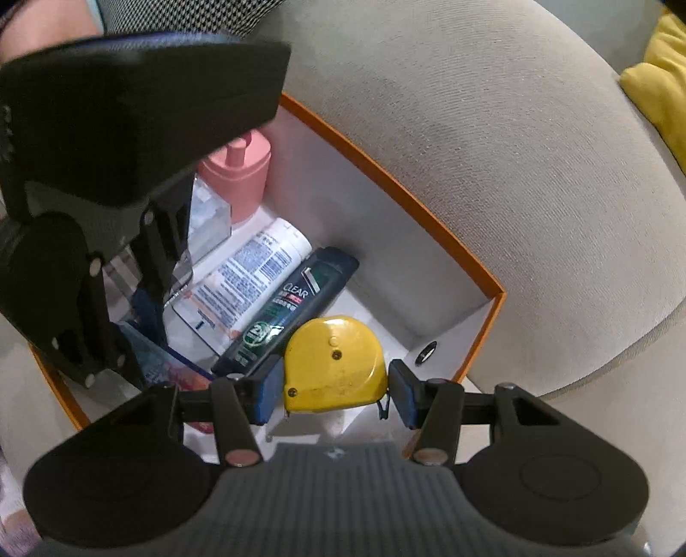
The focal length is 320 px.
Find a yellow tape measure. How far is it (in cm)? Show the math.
Location: (338, 364)
Opposite edges: (326, 317), (338, 410)
Size in pixels = √((338 − 326)² + (410 − 317)²) = 94 px
Real size ≈ 4.0 cm
Depth = focal length × real size ÷ size in pixels = 320 × 4.0 ÷ 94 = 13.6 cm
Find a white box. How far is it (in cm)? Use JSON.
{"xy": [386, 240], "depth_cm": 20.7}
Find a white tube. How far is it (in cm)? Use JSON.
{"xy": [253, 274], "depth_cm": 23.2}
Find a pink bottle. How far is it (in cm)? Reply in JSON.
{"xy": [239, 175], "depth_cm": 20.7}
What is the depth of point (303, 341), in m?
0.14
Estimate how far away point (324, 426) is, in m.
0.21
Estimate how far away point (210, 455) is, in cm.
17.8
